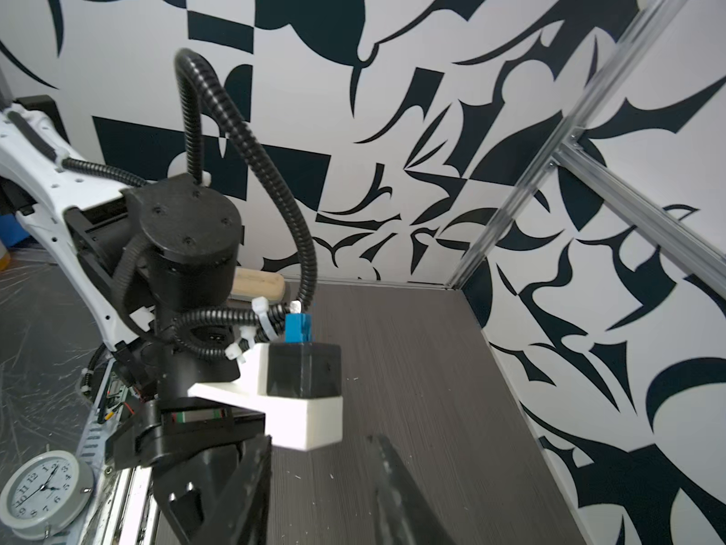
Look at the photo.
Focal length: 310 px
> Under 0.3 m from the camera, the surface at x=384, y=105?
no
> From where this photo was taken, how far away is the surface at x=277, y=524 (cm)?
43.9 cm
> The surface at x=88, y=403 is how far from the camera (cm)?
43.8 cm
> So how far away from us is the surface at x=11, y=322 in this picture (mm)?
468 mm
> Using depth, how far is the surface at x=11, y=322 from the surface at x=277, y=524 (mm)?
576 mm
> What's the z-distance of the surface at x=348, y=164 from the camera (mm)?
653 mm
